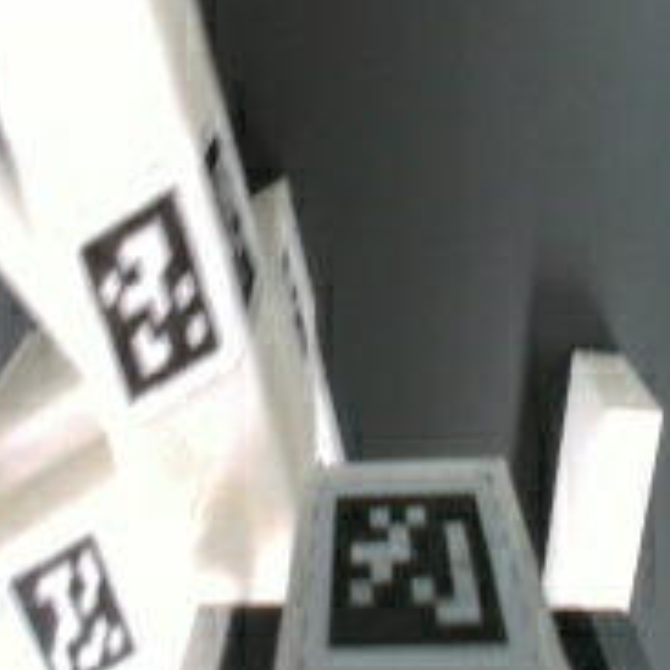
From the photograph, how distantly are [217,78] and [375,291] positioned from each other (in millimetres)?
71

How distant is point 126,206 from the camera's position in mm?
112

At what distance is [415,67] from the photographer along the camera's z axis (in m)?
0.20

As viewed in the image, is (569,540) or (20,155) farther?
(569,540)

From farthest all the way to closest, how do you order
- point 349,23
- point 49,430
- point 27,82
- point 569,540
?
point 569,540, point 349,23, point 49,430, point 27,82

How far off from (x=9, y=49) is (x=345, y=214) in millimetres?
125

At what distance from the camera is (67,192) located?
0.365 feet

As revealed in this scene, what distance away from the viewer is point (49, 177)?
0.363 ft

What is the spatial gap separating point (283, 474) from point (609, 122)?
154mm

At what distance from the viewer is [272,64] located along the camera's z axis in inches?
7.95

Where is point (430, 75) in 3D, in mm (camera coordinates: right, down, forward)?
(34, -52, 204)

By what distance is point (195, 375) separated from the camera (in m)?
0.12

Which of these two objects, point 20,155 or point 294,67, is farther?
point 294,67

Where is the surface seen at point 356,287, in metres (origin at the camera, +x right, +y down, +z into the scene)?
(0.008, -0.010, 0.221)

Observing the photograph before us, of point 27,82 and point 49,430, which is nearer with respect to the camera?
point 27,82

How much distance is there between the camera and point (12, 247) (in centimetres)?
12.0

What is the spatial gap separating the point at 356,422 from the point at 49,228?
140 millimetres

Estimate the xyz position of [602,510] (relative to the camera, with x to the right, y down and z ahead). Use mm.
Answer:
(100, 37, 212)

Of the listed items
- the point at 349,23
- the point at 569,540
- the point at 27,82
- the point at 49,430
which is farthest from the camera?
the point at 569,540

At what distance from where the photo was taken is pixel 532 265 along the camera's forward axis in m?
0.22

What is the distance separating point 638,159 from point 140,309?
7.27 inches

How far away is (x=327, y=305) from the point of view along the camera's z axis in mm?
222
